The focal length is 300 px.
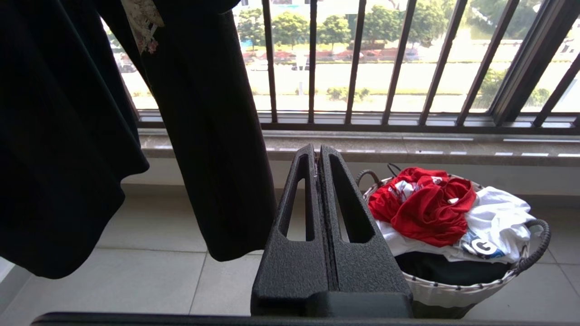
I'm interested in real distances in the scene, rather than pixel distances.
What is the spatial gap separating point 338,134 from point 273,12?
443 millimetres

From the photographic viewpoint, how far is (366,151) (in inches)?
38.91

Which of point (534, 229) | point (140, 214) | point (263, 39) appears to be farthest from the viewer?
point (140, 214)

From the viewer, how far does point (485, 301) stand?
902 mm

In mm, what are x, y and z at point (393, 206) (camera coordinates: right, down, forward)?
(247, 97, 698)

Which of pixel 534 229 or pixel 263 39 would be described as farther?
pixel 263 39

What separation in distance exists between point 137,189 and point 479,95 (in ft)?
4.353

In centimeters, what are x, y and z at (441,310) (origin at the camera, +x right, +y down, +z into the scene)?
(36.7, 34.9, 70.4)

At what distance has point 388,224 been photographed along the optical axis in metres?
0.700

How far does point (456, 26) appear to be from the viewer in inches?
31.06

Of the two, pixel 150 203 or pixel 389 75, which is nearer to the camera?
pixel 389 75

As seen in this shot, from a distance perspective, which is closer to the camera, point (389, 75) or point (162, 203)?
point (389, 75)

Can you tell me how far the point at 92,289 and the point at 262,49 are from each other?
960 mm

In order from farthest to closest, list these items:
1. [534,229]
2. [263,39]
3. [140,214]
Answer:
[140,214], [263,39], [534,229]

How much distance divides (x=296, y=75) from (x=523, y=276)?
98.7 cm

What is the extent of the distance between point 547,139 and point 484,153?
0.810 feet

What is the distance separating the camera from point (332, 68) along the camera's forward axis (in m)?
0.918

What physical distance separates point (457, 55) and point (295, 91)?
50.1 cm

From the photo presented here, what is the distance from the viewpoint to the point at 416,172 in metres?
0.716

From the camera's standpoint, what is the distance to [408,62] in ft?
2.917

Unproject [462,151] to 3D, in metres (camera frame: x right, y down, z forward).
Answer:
(0.581, -0.050, 0.980)

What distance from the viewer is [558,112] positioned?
99.1cm

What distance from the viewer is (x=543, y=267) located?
964mm
